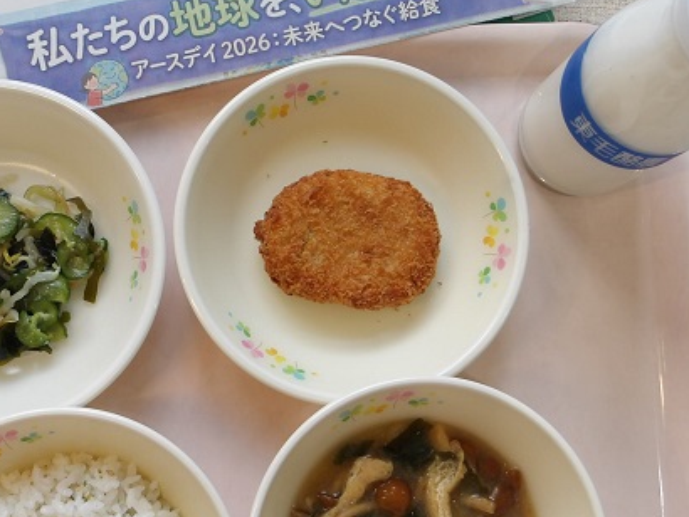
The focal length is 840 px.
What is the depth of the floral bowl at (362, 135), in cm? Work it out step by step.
Opposite edges: (172, 230), (529, 228)
Actual span ≈ 15.1 cm
Span in the image = √((529 − 172)² + (230 − 228)²) = 357 px
Depth = focal length × actual span ÷ span in the image = 840 × 15.1 ÷ 357 = 35.5 cm
